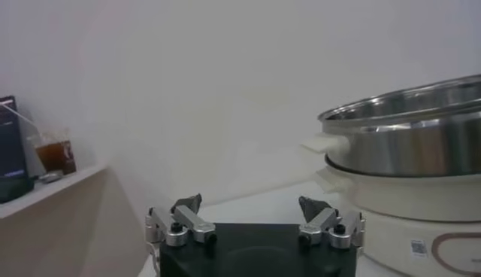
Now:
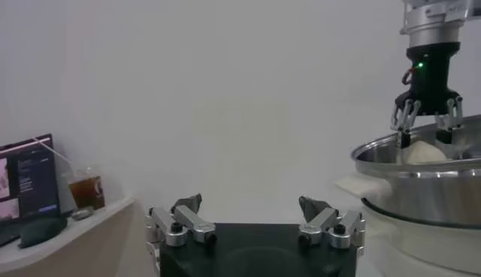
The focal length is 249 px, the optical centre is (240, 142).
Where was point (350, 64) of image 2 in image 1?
[329, 31]
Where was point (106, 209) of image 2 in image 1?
[77, 174]
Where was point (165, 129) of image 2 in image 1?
[138, 93]
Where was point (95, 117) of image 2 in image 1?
[63, 79]
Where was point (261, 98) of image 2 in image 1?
[238, 64]
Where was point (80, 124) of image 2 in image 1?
[47, 86]
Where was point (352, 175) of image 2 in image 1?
[316, 135]
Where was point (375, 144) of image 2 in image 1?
[343, 110]
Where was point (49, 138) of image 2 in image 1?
[12, 100]
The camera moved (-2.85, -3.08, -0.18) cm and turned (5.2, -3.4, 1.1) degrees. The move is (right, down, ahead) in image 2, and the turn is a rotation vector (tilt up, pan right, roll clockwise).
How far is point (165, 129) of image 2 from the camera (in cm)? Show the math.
Same point in image 1: (138, 93)
Lens distortion: small
Without the rotation = (138, 93) rotated by (-5.2, 3.4, -1.1) degrees = (155, 119)
Parallax in x = 155 - 165 = -10 px
Pixels from centre = 155 - 240 = -85 px
Depth = (focal length × move right - pixels from centre × move ahead) / parallax = (249 × (-2.85) - (-85) × (-0.18)) / (-10) = (-709.65 - 15.3) / (-10) = -724.95 / (-10) = 72.5 cm
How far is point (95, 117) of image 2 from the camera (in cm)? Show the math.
Same point in image 1: (63, 79)
Lens distortion: small
Without the rotation = (63, 79) rotated by (-5.2, 3.4, -1.1) degrees = (86, 108)
Parallax in x = 86 - 95 = -9 px, too small to triangulate
Depth by eye ≈ 75.6 cm
